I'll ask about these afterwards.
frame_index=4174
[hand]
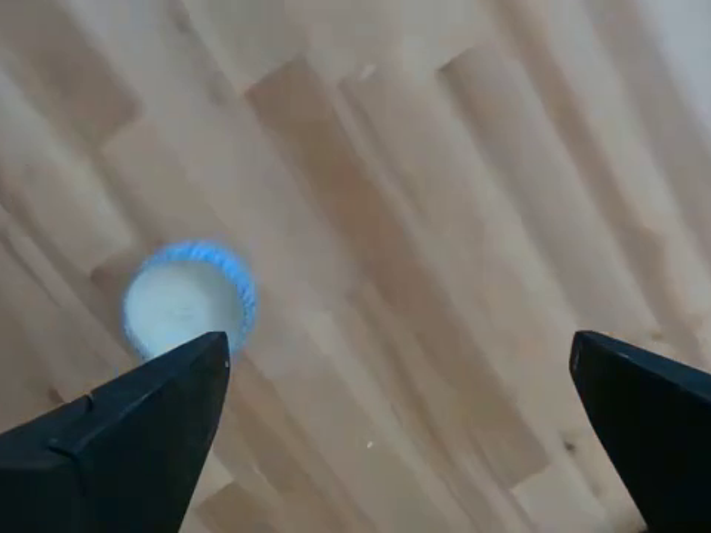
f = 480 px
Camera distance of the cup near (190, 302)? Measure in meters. Looks like 0.237 m.
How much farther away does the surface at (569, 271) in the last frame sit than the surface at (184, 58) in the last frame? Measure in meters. 0.044 m more distance.
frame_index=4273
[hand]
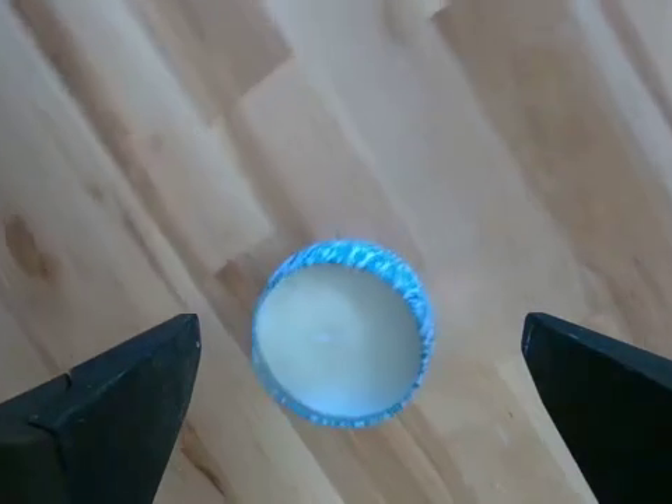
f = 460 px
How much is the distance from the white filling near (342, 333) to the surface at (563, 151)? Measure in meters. Around 0.098 m.
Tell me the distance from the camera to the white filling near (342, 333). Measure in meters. Depth: 0.156 m.
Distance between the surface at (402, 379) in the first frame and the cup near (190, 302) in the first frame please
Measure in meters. Around 0.130 m.
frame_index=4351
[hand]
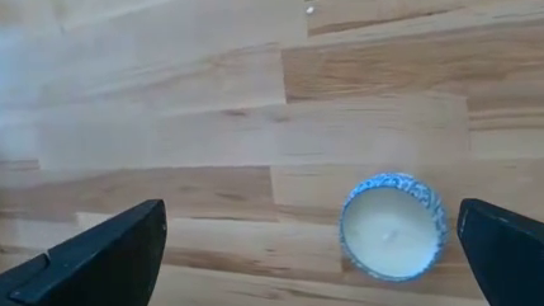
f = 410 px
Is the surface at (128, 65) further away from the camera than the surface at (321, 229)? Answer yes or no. Yes.
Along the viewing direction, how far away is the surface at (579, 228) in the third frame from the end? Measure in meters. Around 0.278 m.
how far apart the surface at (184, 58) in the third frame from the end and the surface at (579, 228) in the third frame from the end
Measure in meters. About 0.236 m, straight-line.
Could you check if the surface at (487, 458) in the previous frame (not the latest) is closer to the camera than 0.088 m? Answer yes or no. No.
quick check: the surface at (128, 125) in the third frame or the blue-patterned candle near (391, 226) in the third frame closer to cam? the blue-patterned candle near (391, 226) in the third frame
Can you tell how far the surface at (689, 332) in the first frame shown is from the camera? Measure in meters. Estimated at 0.300 m.
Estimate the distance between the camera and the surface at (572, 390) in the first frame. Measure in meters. 0.300 m from the camera.
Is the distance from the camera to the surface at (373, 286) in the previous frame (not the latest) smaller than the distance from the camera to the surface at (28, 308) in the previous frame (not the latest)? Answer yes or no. Yes.
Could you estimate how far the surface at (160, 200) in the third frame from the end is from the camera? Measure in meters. Somewhere near 0.252 m.
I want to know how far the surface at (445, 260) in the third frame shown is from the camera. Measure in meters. The depth is 0.260 m.
